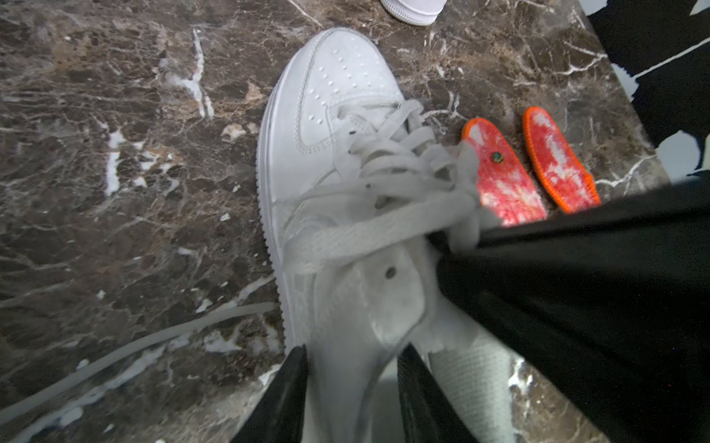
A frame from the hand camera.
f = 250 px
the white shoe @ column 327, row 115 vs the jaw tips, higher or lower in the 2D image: higher
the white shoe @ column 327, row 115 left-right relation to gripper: left
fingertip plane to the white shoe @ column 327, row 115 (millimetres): 90
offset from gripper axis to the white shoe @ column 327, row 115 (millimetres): left: 12 and up: 71
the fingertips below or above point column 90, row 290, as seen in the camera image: below
